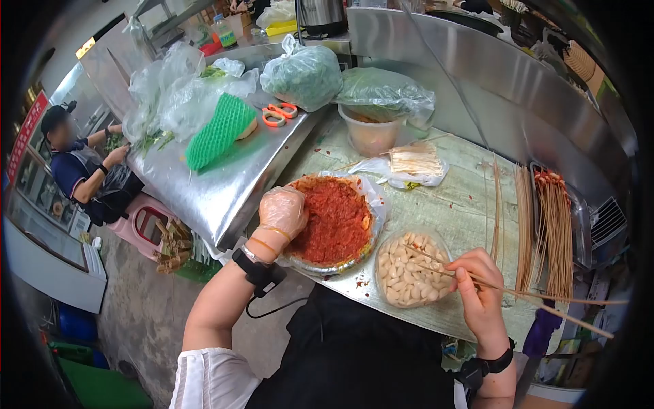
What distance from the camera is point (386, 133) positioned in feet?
1.505

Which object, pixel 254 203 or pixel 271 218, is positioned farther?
pixel 254 203

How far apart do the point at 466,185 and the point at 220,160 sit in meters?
0.629

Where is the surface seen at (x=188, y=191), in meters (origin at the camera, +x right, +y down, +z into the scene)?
(-0.324, -0.031, 0.428)

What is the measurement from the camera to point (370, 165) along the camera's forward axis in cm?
51.2

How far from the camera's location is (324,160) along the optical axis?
558 mm

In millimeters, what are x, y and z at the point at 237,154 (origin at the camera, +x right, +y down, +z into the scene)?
(-202, -117, 455)

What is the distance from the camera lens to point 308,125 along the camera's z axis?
1.708ft

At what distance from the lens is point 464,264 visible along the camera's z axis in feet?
0.692

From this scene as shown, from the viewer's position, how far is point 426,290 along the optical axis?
0.315 metres

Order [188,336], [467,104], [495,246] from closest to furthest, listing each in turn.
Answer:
[188,336]
[495,246]
[467,104]

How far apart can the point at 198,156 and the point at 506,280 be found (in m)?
0.793

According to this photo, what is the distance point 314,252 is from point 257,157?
240 mm

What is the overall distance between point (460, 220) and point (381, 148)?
26.3 cm

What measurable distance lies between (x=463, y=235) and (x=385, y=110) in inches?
12.98

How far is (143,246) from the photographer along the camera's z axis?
0.924 metres

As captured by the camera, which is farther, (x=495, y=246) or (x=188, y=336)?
(x=495, y=246)

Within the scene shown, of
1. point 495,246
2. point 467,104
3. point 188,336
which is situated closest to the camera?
point 188,336

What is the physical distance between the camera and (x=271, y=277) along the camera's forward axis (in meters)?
0.347

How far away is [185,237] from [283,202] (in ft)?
2.599

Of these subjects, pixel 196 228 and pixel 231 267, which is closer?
pixel 231 267

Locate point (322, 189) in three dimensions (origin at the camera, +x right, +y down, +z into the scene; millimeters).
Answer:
(-3, -33, 461)

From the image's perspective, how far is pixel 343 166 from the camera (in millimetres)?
539
